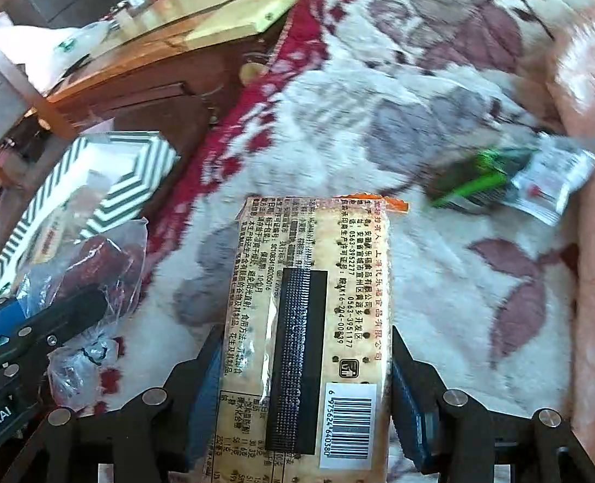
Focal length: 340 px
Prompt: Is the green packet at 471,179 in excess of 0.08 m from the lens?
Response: yes

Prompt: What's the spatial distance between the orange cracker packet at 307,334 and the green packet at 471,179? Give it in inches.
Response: approximately 5.0 in

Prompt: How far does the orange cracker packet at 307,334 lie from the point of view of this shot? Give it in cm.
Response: approximately 10.1 cm

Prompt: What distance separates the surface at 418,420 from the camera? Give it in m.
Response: approximately 0.069 m

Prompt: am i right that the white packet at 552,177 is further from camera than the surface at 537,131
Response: no

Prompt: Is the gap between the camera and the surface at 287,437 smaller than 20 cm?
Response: yes

